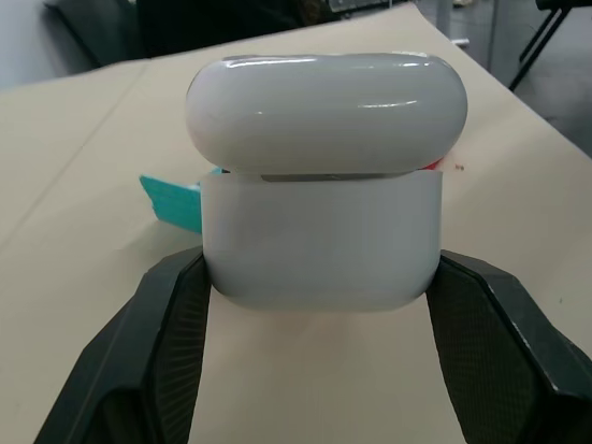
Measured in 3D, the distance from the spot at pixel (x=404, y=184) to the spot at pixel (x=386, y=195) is 4 millimeters.
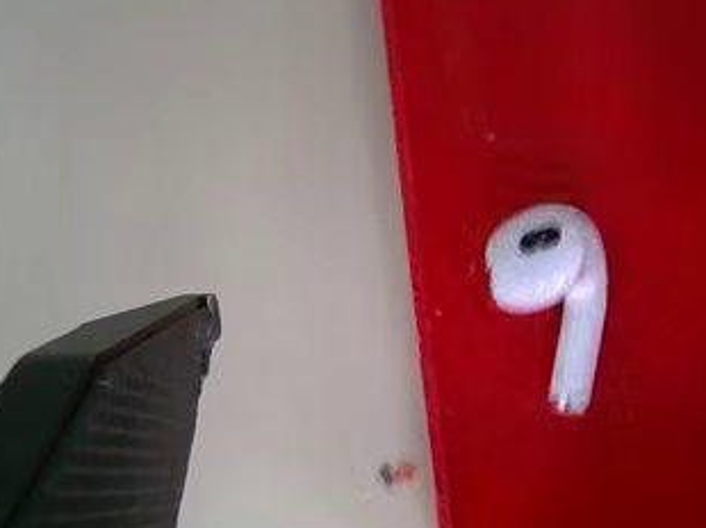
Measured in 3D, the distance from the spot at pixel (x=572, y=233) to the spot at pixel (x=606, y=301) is 18 millimeters.
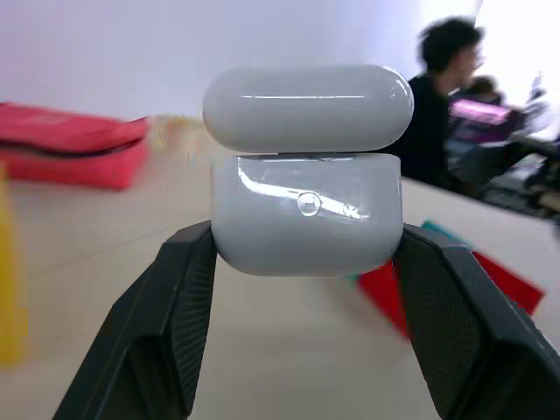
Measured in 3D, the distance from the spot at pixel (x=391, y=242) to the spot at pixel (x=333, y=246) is 15 millimeters.
